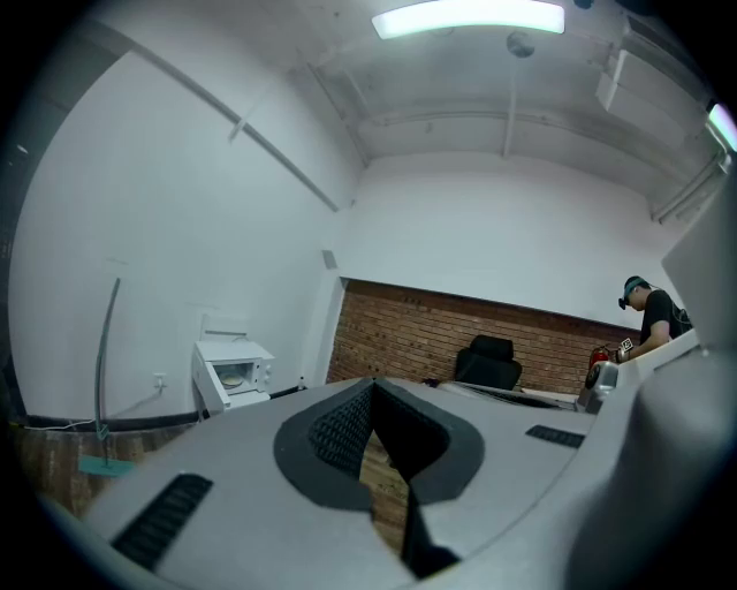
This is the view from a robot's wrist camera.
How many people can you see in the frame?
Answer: There is one person.
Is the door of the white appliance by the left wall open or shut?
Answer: Open
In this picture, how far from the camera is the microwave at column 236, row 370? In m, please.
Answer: 0.968
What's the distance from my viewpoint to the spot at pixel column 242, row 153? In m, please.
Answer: 0.832
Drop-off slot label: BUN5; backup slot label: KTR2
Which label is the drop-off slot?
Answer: BUN5
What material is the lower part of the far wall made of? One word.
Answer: Brick
